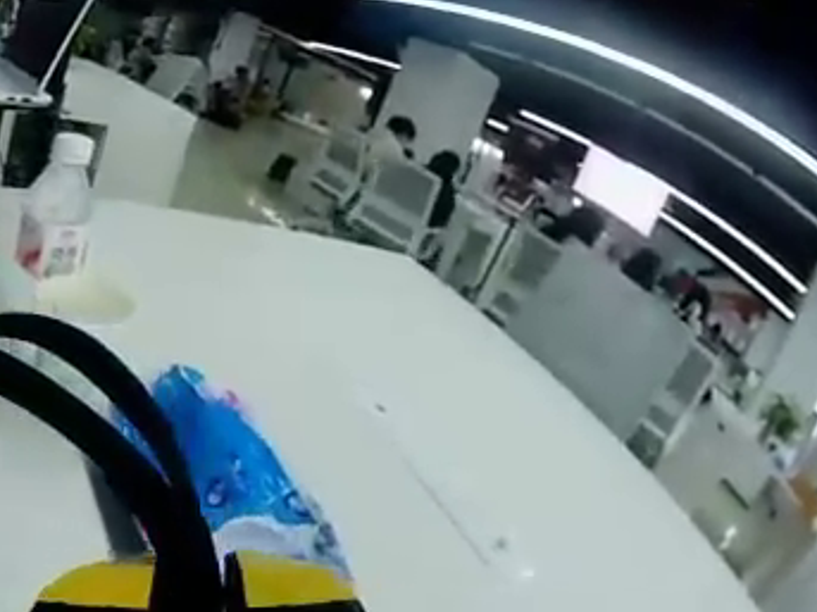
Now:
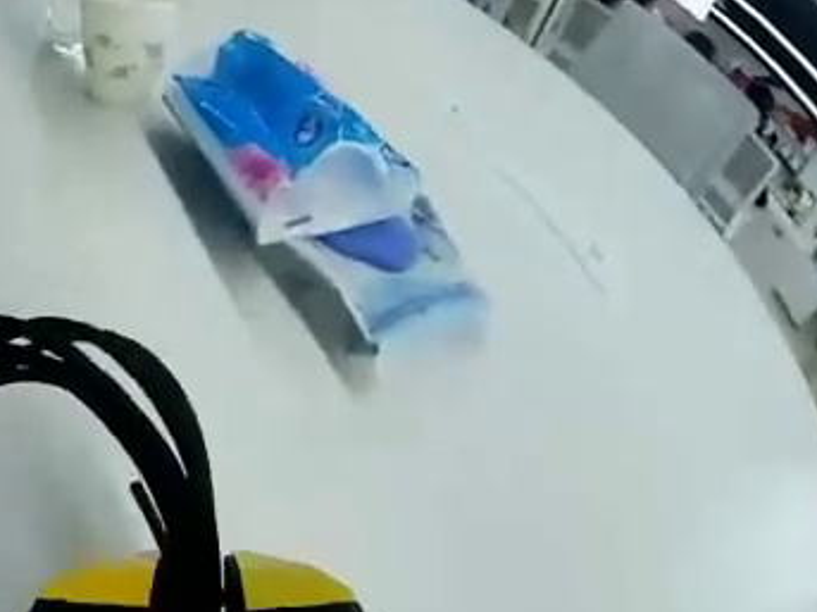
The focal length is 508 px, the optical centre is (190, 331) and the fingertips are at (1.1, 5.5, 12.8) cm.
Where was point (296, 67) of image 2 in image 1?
[221, 406]
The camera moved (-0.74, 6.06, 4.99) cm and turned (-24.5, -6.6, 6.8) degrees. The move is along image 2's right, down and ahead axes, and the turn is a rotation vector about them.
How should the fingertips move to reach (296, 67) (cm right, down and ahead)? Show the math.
In image 1: (221, 406)
Lens distortion: too large to triangulate
Depth by eye ≈ 24.0 cm
Right of the camera ≈ 5.6 cm
Down from the camera ≈ -14.1 cm
From the fingertips = (right, down, depth) - fingertips = (5.6, -14.1, 24.0) - (1.1, 5.5, 12.8) = (4.5, -19.6, 11.2) cm
Would the fingertips close on that exact spot? no
